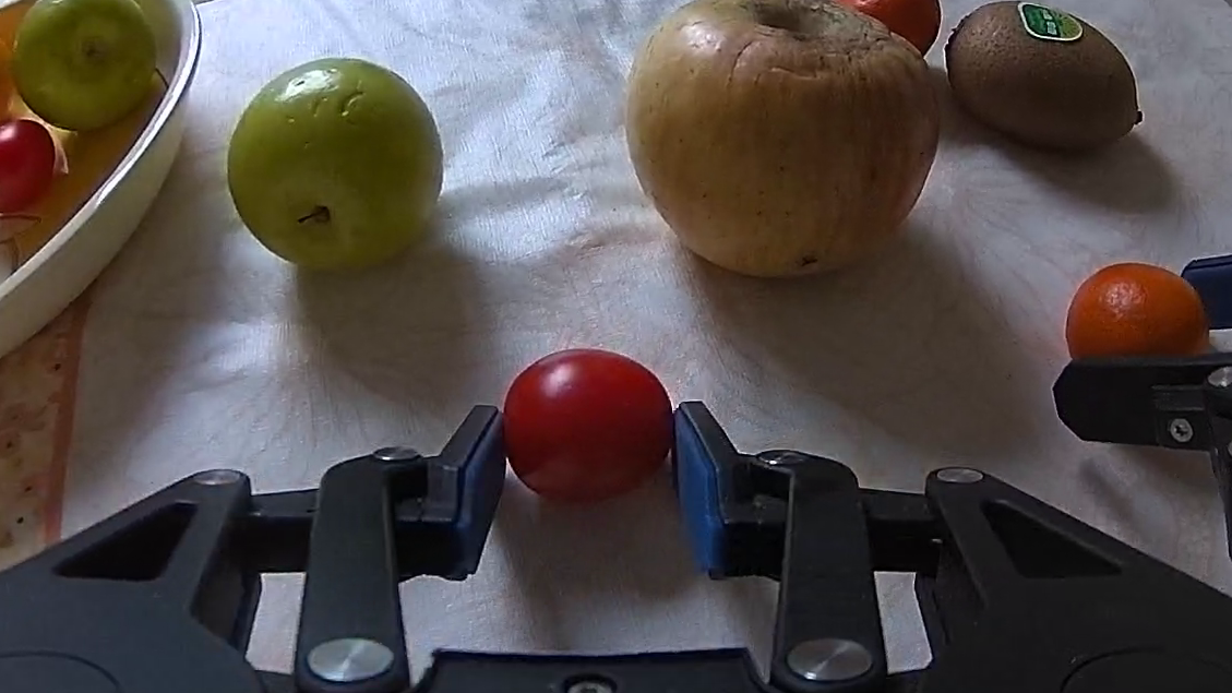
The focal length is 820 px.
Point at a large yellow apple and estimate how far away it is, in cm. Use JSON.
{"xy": [782, 130], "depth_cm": 15.8}
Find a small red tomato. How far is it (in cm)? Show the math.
Position in the image: (588, 425)
Opposite edges: (588, 348), (588, 503)
Apparent size = 503 - 348 = 155 px
Physical size ≈ 2.9 cm
Distance from the camera = focal length × physical size / apparent size = 820 × 2.9 / 155 = 15.3 cm
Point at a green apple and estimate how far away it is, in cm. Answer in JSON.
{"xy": [332, 163], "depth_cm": 17.9}
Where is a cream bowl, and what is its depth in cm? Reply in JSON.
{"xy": [177, 95], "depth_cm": 20.9}
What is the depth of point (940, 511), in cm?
8.9
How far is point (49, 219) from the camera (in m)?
0.222
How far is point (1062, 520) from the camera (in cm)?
8.2
